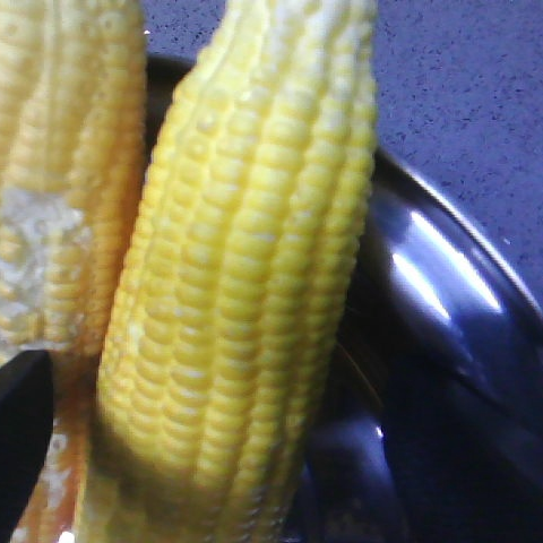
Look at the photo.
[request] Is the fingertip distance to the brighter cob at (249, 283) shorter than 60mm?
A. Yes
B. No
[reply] A
